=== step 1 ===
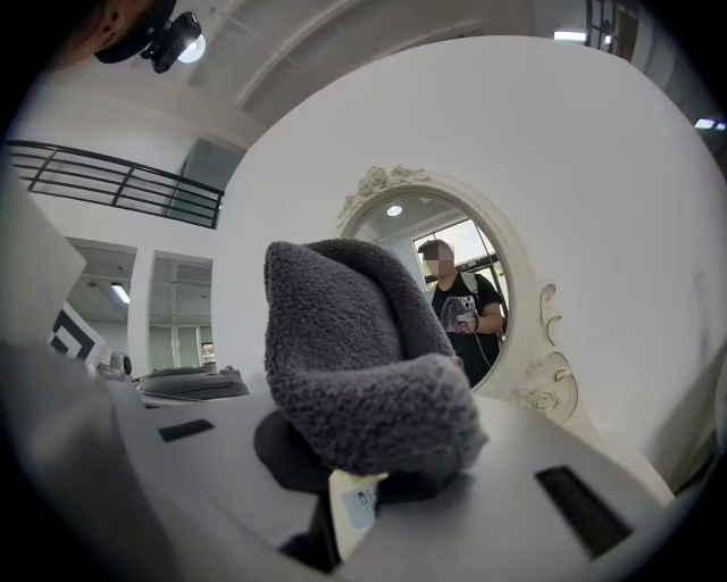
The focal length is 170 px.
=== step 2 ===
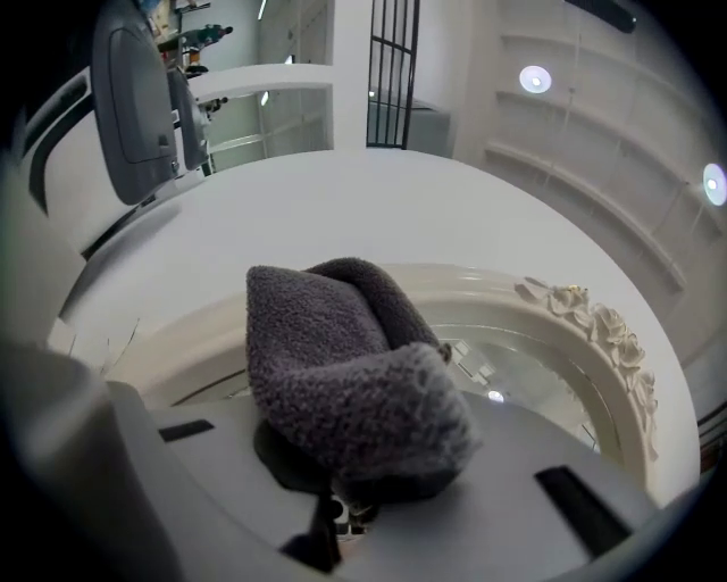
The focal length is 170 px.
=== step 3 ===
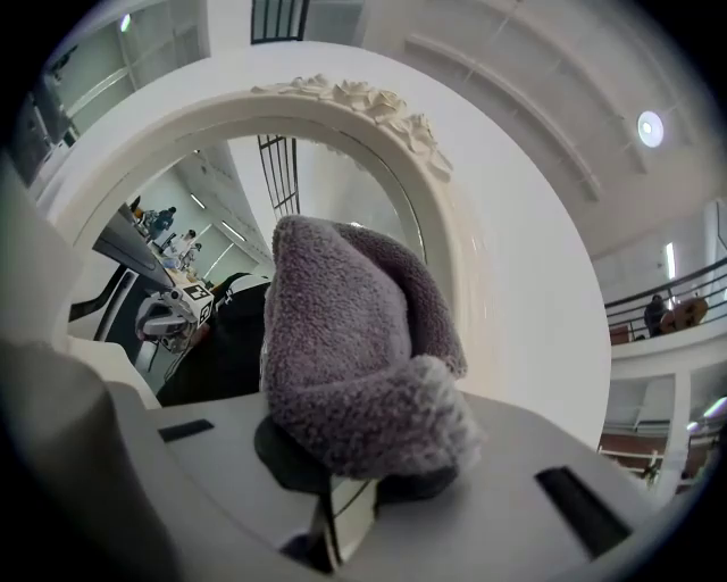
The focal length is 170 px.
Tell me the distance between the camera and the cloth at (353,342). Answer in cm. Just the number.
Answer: 7.0
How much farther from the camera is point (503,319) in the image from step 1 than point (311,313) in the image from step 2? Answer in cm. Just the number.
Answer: 21.5
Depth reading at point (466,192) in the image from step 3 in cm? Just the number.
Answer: 14.1
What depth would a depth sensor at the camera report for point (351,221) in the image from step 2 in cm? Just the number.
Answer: 20.7
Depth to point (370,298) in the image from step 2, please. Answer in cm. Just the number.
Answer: 9.7
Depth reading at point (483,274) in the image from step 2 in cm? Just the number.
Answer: 14.4
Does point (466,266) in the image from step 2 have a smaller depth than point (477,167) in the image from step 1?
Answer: Yes
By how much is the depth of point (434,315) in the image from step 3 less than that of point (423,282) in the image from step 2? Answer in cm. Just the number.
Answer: 5.1
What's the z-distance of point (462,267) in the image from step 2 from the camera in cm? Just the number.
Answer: 14.9
